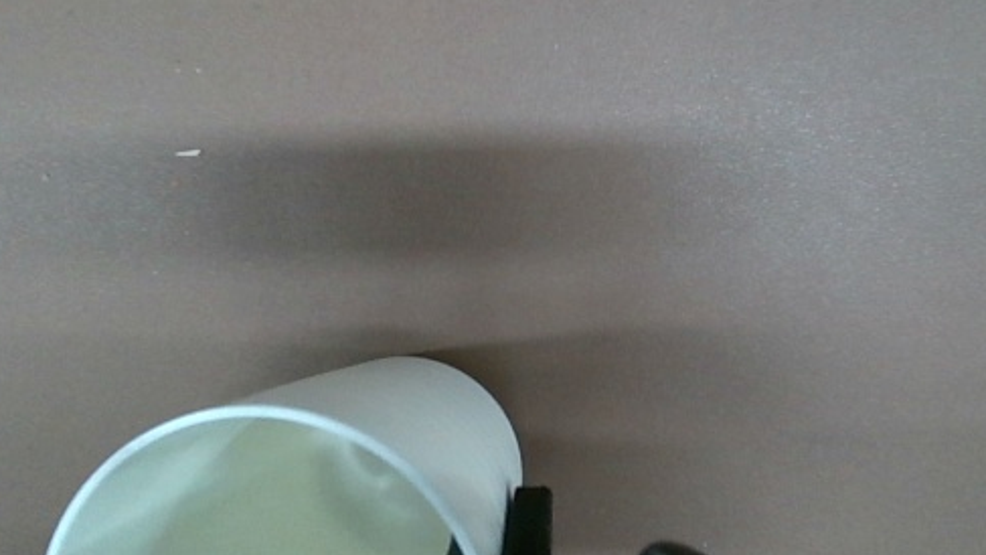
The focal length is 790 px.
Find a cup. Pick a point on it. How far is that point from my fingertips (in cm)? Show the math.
Where the fingertips would meet: pixel (505, 527), depth ≈ 16.4 cm
Cup: pixel (339, 481), depth ≈ 20.5 cm
Forward = object depth − fingertip depth = 20.5 − 16.4 = 4.1 cm
Right of the fingertips ≈ -4.6 cm
Down from the fingertips ≈ 0.3 cm
Distance = √(forward² + right² + down²) = √(4.1² + (-4.6)² + 0.3²) = 6.2 cm
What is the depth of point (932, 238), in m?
0.186
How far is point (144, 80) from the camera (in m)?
0.195
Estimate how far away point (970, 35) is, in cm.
18.3
